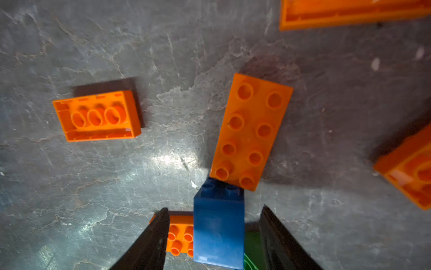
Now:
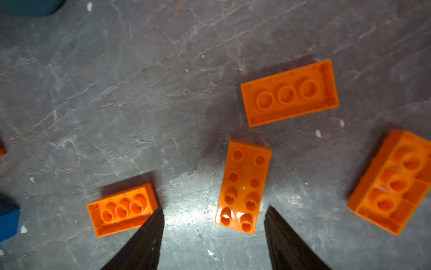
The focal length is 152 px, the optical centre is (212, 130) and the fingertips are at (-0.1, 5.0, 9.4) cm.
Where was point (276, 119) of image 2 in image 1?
[328, 19]
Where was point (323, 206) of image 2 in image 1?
[340, 162]
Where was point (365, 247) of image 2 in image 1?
[369, 214]
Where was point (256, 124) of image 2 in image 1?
[294, 23]
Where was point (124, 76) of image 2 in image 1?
out of view
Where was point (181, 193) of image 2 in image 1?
[170, 113]
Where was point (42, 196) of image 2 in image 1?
[6, 85]
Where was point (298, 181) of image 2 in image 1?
[320, 126]
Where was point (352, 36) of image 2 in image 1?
out of view
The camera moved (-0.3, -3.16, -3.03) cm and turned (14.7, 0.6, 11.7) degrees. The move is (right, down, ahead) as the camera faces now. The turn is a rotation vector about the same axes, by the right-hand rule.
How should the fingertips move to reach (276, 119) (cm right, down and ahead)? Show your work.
Same point in image 1: (328, 19)
Lens distortion: small
Corrected for the turn = (328, 19) rotated by (-14.7, -0.6, -11.7) degrees = (291, 54)
Disparity in y = 54 - 119 = -65 px
Pixels from centre = 54 - 130 = -76 px
Depth = (focal length * move down - pixels from centre * move ahead) / disparity = (152 * (-3.16) - (-76) * (-3.03)) / (-65) = (-480.32 - 230.28) / (-65) = -710.6 / (-65) = 10.9 cm
Right of the camera = (x - centre x) * depth / focal length = (276 - 212) * 10.9 / 152 = 4.6 cm
Down from the camera = (y - centre y) * depth / focal length = (119 - 130) * 10.9 / 152 = -0.8 cm
From the fingertips = (right, down, depth) - fingertips = (4.6, -0.8, 10.9) - (-0.1, 5.0, 9.4) = (4.7, -5.8, 1.5) cm
Is that point where the fingertips would close? no
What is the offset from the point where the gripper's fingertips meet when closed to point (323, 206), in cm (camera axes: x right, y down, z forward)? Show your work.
Same point in image 1: (340, 162)
Lens distortion: small
Corrected for the turn = (340, 162) rotated by (-14.7, -0.6, -11.7) degrees = (354, 176)
Disparity in x = 354 - 323 = 31 px
Pixels from centre = 354 - 212 = 142 px
Depth = (focal length * move right - pixels from centre * move ahead) / disparity = (152 * (-0.3) - 142 * (-3.03)) / 31 = (-45.6 - (-430.26)) / 31 = 384.66 / 31 = 12.4 cm
Right of the camera ≈ 9.1 cm
Down from the camera ≈ 5.8 cm
From the fingertips = (right, down, depth) - fingertips = (9.1, 5.8, 12.4) - (-0.1, 5.0, 9.4) = (9.2, 0.8, 3.0) cm
Is that point where the fingertips would close? no
